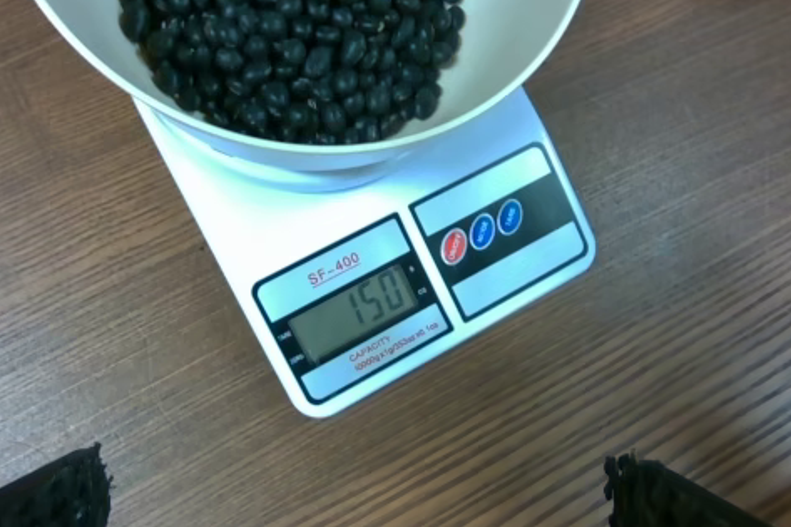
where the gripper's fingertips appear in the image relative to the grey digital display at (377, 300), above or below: below
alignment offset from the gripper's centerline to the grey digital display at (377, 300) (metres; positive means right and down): +0.002, +0.030
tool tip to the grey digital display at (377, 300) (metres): 0.133
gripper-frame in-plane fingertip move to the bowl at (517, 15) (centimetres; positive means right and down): +5.0, -7.5
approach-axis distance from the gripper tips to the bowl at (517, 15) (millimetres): 137
